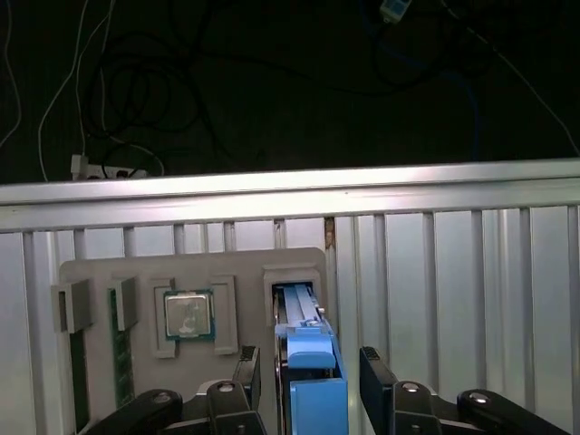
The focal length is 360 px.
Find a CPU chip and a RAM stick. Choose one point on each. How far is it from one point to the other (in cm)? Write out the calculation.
CPU chip: pixel (189, 316), depth ≈ 26.5 cm
RAM stick: pixel (118, 352), depth ≈ 25.5 cm
Difference in the image plane ≈ 5.5 cm
Depth difference = 26.5 - 25.5 = 1.0 cm
Total distance = √(difference in the image plane² + depth difference²) = √(5.5² + 1.0²) = 5.6 cm
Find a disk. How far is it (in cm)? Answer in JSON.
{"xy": [307, 335], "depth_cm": 14.2}
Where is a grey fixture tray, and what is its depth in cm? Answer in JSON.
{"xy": [246, 262], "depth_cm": 27.8}
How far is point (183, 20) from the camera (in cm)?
109.2
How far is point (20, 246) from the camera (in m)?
0.28
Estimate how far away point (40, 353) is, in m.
0.28
